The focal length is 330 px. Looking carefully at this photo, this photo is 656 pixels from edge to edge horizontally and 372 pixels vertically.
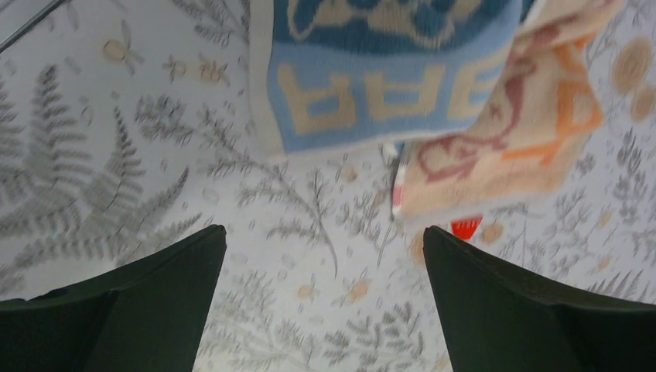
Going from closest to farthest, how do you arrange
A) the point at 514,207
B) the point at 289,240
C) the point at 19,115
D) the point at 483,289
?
the point at 483,289, the point at 19,115, the point at 289,240, the point at 514,207

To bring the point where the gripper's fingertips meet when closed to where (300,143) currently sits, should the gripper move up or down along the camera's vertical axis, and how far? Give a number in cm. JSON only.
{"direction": "up", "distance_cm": 4.6}

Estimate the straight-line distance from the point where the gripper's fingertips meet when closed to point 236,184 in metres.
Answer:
0.07

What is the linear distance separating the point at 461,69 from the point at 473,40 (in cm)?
1.6

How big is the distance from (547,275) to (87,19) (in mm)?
396

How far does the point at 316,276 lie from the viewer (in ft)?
0.77

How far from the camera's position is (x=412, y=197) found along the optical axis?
0.23 metres

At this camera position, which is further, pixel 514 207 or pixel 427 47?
pixel 514 207

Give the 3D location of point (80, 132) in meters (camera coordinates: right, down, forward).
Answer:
(-0.122, -0.027, 0.161)

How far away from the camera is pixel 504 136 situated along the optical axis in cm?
20.5

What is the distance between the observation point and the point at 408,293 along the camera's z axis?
270 millimetres

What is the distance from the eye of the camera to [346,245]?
9.19 inches

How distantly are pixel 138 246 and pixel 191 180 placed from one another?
0.05 m

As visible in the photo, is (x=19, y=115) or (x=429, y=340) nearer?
(x=19, y=115)

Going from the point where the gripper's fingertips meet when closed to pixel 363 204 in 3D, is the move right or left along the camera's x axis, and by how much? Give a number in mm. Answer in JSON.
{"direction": "right", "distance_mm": 25}

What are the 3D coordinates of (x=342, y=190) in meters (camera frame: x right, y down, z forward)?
(0.008, 0.001, 0.217)

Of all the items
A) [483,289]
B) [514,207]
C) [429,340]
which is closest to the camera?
[483,289]

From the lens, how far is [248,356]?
241 mm

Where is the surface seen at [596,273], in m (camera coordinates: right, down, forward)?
(0.281, 0.089, 0.346)

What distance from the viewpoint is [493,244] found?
280 mm

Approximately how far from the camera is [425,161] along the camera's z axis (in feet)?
0.71

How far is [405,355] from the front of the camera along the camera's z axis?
0.971 ft

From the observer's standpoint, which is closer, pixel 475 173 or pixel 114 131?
pixel 114 131

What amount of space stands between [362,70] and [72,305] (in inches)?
5.85

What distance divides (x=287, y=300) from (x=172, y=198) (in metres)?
0.11

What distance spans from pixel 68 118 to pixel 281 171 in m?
0.11

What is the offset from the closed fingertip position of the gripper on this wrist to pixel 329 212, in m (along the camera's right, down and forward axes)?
(0.002, -0.004, 0.071)
